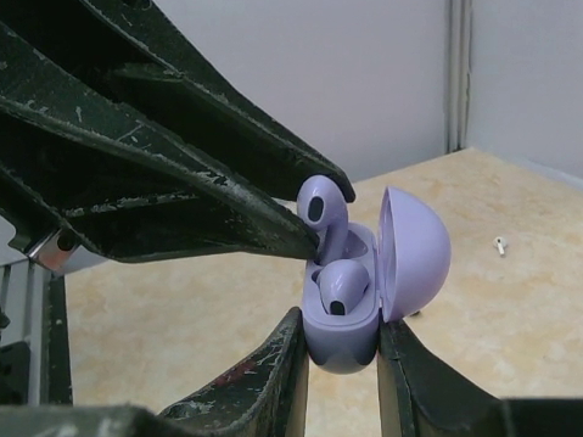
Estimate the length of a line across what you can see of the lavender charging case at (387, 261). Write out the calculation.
Real size ≈ 4.7 cm
Opposite edges: (308, 343), (435, 214)
Size in the image = √((435 − 308)² + (343 − 214)²) = 181 px
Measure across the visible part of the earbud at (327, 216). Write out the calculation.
Real size ≈ 1.1 cm
Opposite edges: (308, 225), (346, 209)
Size in the image = √((346 − 308)² + (225 − 209)²) = 41 px
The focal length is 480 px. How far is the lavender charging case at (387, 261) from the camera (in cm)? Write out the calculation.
Distance from the camera = focal length × real size ÷ size in the image = 480 × 4.7 ÷ 181 = 12.5 cm
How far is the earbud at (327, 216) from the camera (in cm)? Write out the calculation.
Distance from the camera = focal length × real size ÷ size in the image = 480 × 1.1 ÷ 41 = 12.9 cm
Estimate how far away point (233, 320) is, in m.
0.525
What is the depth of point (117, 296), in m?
0.581
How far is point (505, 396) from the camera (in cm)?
41.0
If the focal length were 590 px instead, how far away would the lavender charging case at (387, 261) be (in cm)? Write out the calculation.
Distance from the camera = focal length × real size ÷ size in the image = 590 × 4.7 ÷ 181 = 15.3 cm
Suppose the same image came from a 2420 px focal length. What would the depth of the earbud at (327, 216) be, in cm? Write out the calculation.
Distance from the camera = focal length × real size ÷ size in the image = 2420 × 1.1 ÷ 41 = 64.9 cm
